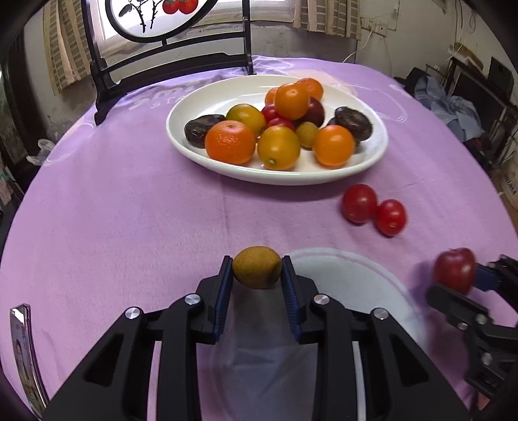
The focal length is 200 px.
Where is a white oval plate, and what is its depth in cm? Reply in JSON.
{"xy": [319, 174], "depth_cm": 13.0}
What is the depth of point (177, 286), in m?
0.124
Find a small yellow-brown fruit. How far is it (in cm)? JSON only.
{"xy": [256, 271], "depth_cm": 10.9}
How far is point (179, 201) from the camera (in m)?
0.164
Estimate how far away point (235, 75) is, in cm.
34.8
